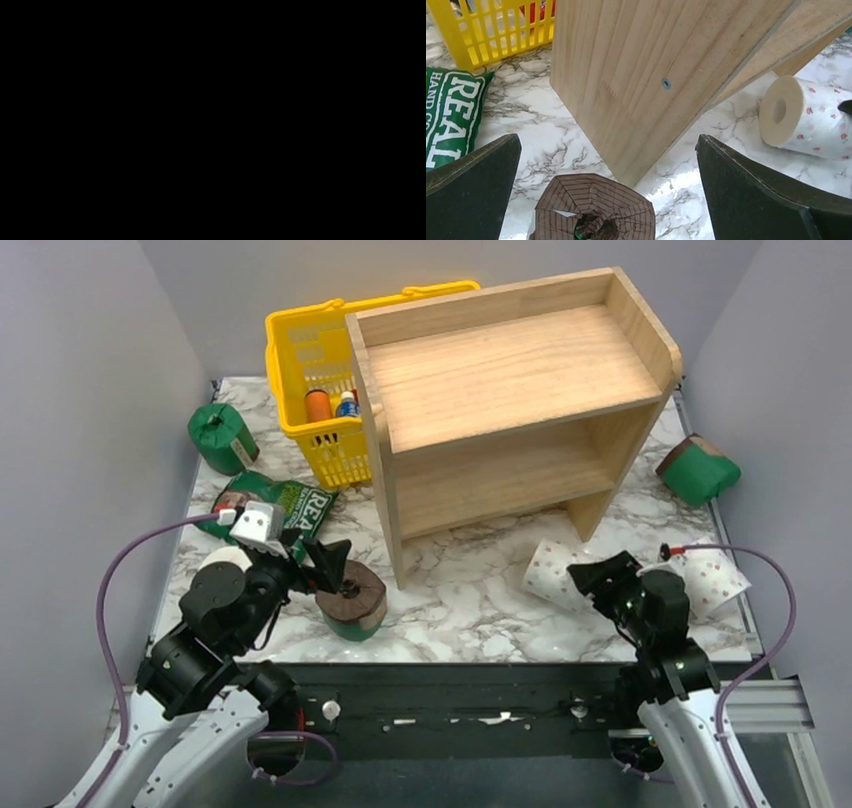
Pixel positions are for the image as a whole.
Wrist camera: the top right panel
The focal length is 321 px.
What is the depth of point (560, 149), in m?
0.427
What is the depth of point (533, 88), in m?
0.466
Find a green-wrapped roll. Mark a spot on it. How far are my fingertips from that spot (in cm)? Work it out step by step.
Where the fingertips would meet: at (607, 142), depth ≈ 14.9 cm
Green-wrapped roll: at (623, 216), depth ≈ 28.9 cm
Ahead = object depth - fingertip depth = 28.9 - 14.9 = 14.0 cm
Right of the fingertips ≈ 0.8 cm
Down from the fingertips ≈ 8.4 cm
Total distance = √(ahead² + right² + down²) = √(14.0² + 0.8² + 8.4²) = 16.3 cm
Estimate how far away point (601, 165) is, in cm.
42.9
